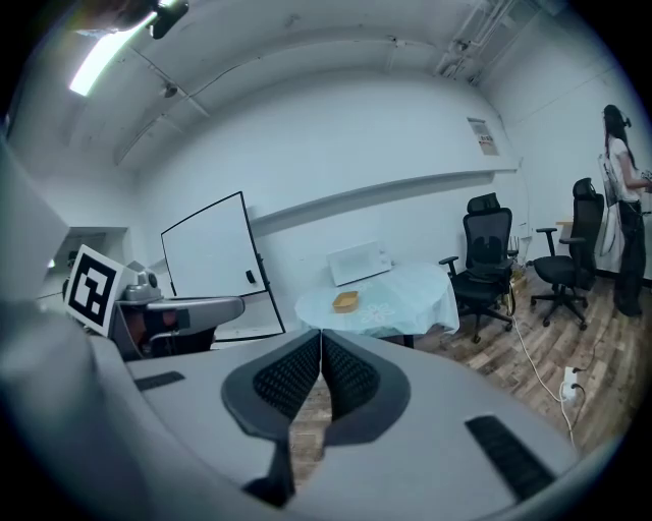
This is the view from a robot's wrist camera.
pixel of the container: [344, 300]
